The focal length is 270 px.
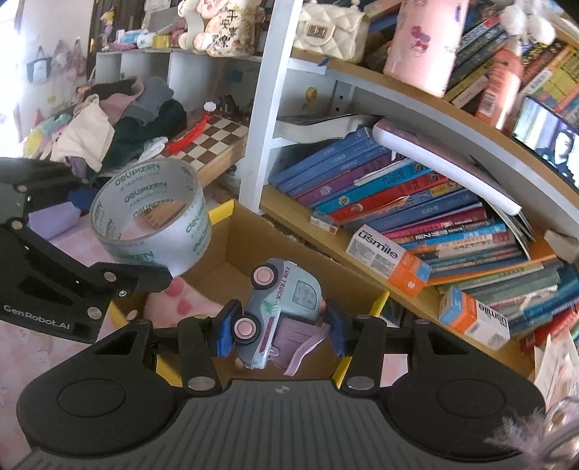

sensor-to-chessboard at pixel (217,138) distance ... 50.2 centimeters
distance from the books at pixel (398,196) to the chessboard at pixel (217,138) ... 35.6 centimeters
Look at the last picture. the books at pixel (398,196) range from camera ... 40.8 centimeters
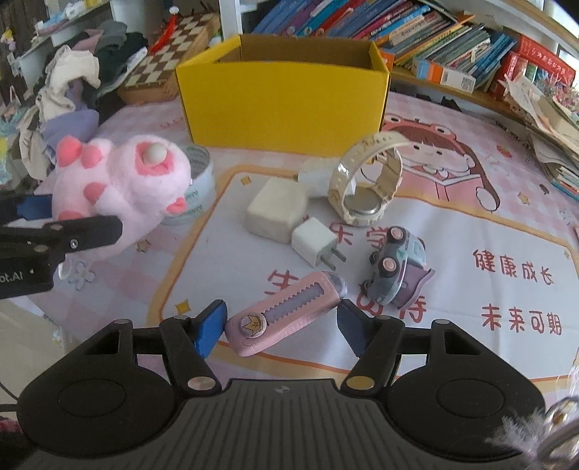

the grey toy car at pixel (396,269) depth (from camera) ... 17.2 centimeters
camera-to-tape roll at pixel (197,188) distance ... 23.9 centimeters
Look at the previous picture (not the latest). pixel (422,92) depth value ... 26.2 centimeters
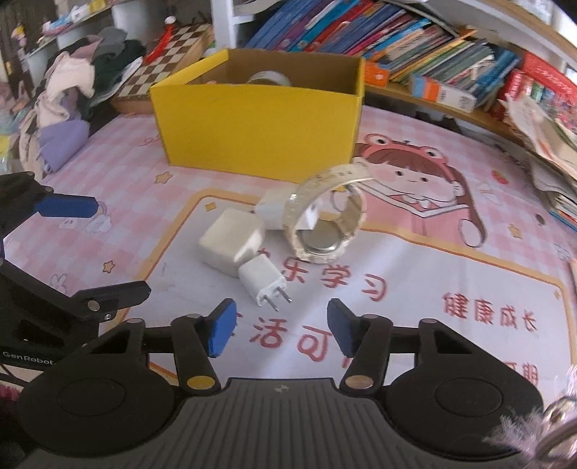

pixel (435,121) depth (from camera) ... 62.2 centimeters
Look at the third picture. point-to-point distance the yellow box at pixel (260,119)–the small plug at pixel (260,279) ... 16.0 centimeters
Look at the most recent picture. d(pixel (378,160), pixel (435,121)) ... 47.2 centimeters
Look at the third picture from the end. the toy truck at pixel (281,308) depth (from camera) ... 11.9 centimeters
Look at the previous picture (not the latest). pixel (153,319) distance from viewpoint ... 19.6 centimeters
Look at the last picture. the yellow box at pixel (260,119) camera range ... 25.4 centimeters
